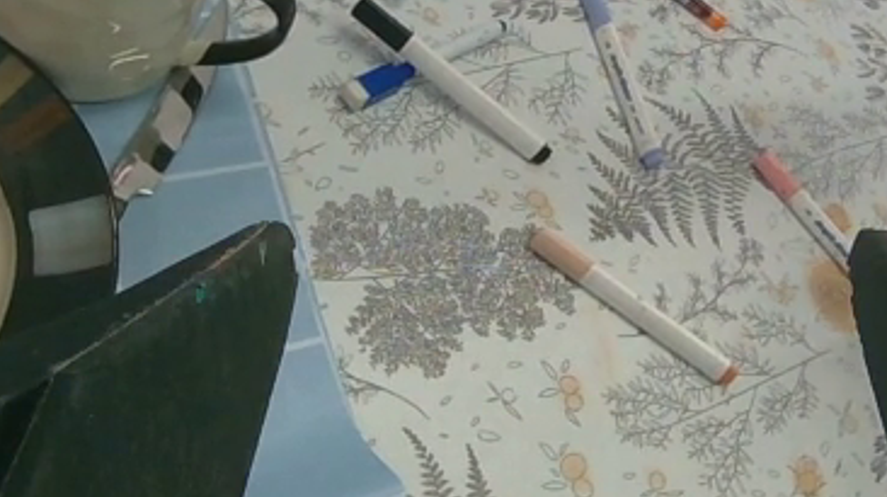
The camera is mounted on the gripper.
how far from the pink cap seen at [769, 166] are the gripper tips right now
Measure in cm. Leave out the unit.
44.3
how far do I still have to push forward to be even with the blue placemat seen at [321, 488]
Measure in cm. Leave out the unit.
3.6
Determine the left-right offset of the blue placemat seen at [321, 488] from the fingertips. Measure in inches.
left by 3.6
